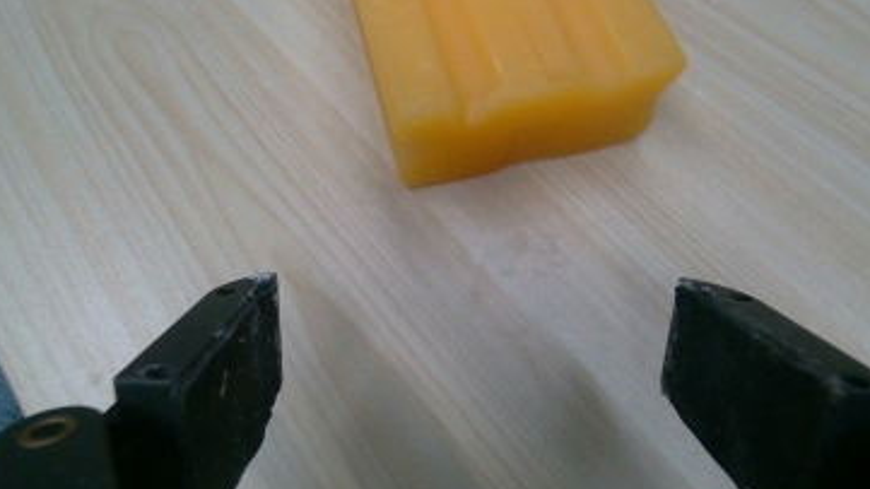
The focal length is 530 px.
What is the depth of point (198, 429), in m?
0.07
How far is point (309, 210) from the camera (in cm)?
14.1
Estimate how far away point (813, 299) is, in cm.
12.8
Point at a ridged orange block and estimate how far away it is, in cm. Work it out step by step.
Location: (526, 63)
Opposite edges: (375, 84), (662, 19)
Apparent size = √((662 - 375)² + (84 - 19)²) = 294 px
Actual size ≈ 7.4 cm
Depth = focal length · actual size / apparent size = 530 · 7.4 / 294 = 13.3 cm
